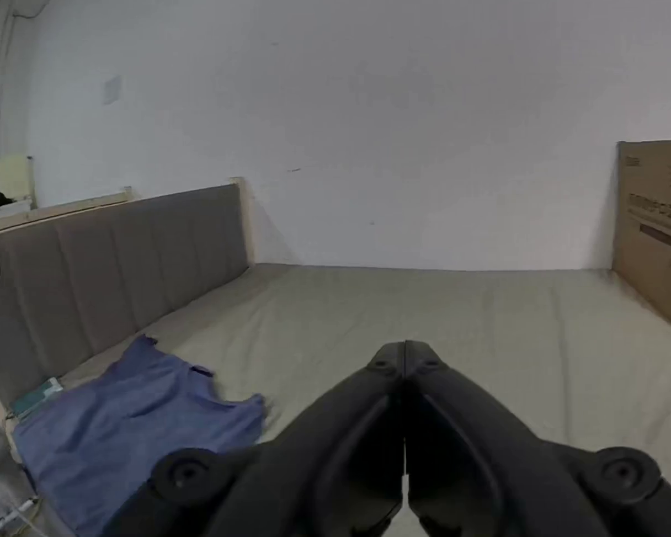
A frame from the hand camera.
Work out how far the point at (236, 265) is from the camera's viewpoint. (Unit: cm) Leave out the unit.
127.2
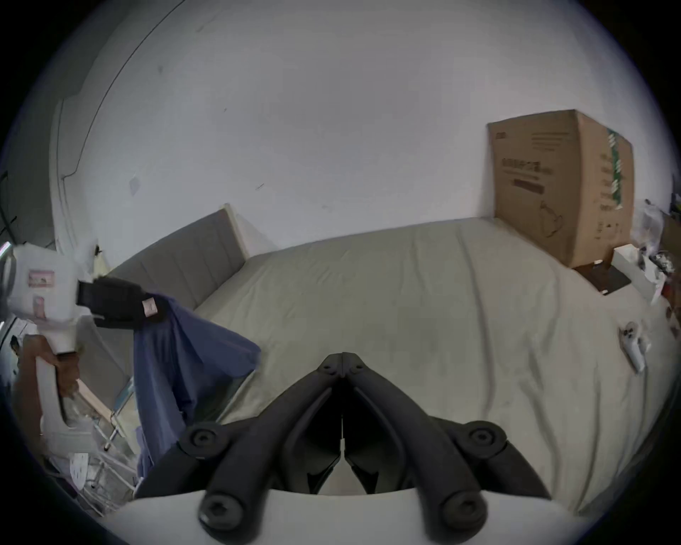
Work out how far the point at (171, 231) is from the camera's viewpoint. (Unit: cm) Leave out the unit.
126.0
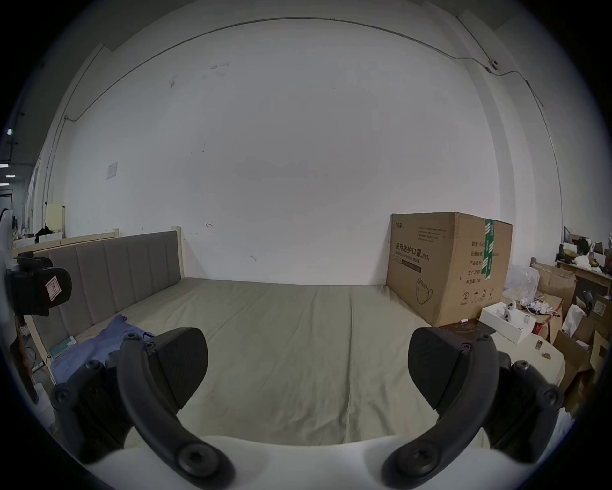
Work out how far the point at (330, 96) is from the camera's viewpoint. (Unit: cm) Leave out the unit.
100.9
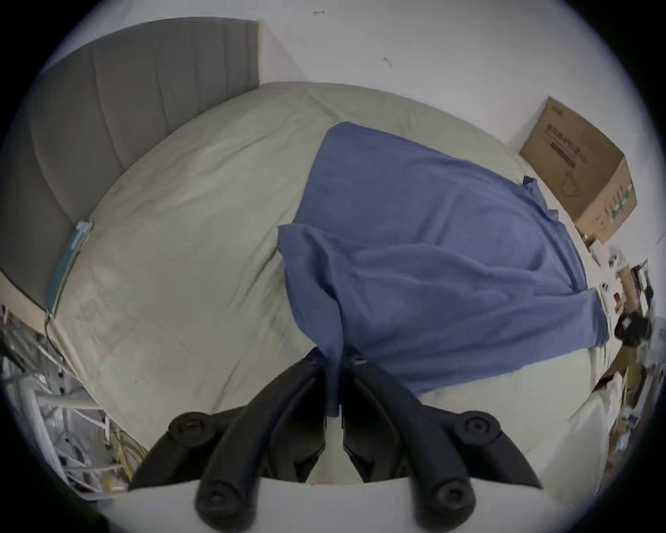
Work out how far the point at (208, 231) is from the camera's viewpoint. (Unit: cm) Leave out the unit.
14.7
